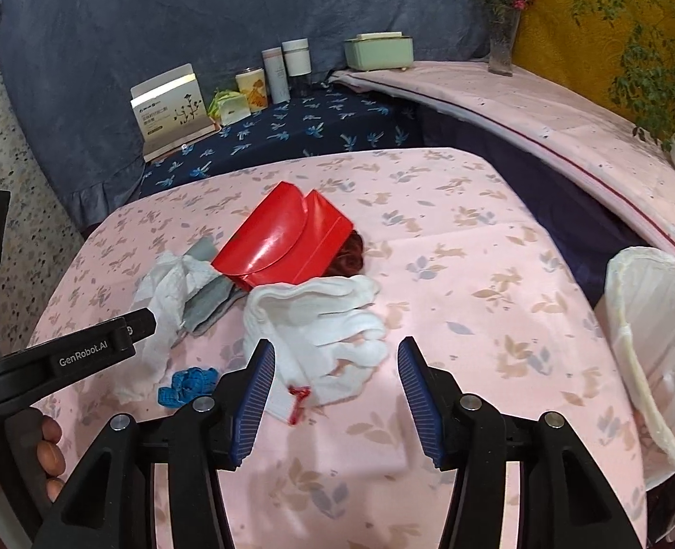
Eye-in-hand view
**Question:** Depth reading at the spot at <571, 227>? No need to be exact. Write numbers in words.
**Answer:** Forty-six centimetres

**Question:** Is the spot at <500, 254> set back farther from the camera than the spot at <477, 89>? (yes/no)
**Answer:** No

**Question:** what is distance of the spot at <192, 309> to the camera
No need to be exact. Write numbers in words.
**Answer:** Twenty-three centimetres

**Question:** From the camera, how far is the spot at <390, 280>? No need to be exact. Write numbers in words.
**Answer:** Twenty-four centimetres

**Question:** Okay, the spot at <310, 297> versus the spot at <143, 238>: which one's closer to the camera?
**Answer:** The spot at <310, 297>

